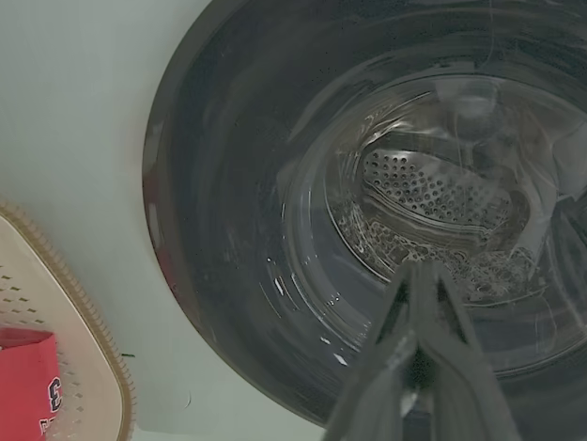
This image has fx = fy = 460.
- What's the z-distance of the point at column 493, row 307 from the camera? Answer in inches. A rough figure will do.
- Roughly 16 in
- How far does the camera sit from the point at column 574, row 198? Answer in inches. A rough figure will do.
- Roughly 12 in
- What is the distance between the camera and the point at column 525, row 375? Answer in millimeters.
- Roughly 401 mm
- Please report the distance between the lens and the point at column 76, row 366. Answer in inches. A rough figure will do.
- Roughly 18 in
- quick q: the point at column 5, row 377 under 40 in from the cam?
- Yes
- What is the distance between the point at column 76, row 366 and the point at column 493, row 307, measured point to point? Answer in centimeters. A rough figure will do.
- Roughly 38 cm
